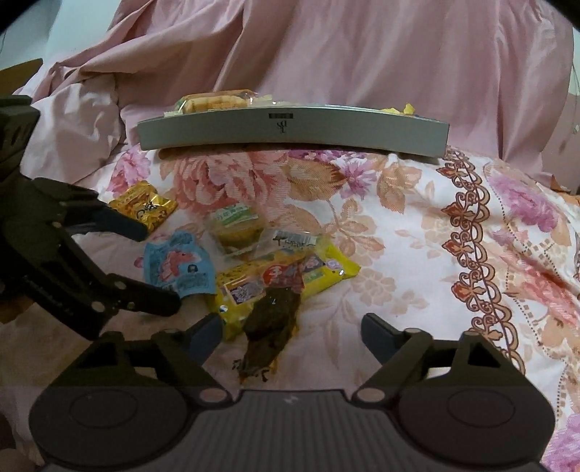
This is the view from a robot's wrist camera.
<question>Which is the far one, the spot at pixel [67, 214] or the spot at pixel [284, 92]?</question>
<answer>The spot at pixel [284, 92].</answer>
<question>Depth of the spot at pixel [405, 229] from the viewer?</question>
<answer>0.231 meters.</answer>
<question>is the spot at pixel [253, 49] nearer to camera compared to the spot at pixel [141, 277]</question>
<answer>No.</answer>
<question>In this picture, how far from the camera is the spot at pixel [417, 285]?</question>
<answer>0.185 meters.</answer>
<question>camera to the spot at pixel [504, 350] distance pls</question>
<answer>0.126 meters.</answer>
